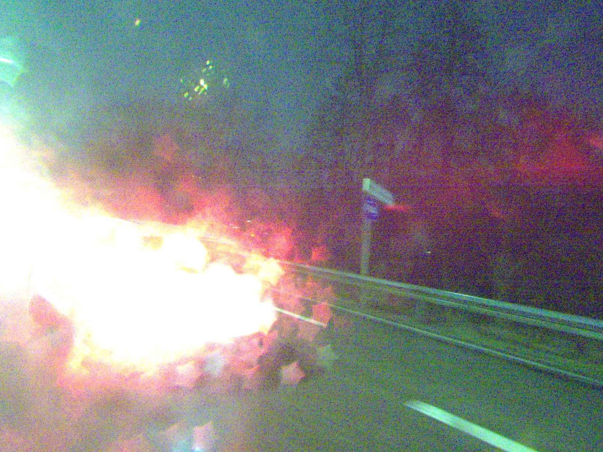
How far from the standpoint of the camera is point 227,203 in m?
22.8

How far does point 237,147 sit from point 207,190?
3078mm

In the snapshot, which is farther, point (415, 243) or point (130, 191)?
point (130, 191)

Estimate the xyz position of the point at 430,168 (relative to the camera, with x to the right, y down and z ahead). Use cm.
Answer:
(722, -308, 2060)

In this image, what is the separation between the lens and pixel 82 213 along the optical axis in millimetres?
42218

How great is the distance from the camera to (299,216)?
2766 cm

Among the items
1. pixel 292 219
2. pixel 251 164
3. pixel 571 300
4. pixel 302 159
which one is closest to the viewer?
pixel 571 300

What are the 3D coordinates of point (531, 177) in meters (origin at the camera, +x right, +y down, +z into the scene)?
(11.10, -2.25, 17.67)

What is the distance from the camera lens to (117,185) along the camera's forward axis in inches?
1728

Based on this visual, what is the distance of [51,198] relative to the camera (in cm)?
5597

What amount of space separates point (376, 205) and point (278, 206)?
36.8 meters

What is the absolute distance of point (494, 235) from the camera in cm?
1906

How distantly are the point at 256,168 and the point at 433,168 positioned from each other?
10306 mm

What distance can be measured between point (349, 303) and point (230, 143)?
47.6 ft

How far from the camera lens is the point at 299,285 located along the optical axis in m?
11.1

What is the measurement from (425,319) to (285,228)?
1446 inches

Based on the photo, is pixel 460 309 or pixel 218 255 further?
pixel 460 309

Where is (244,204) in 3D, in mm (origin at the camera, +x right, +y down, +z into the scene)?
(-3527, -1256, 23312)

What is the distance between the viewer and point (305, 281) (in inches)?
495

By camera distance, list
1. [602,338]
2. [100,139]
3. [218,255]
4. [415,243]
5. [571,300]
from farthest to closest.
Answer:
[100,139] → [415,243] → [571,300] → [602,338] → [218,255]

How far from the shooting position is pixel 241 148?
2140 cm

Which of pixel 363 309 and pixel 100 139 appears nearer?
pixel 363 309

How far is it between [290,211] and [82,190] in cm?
3248
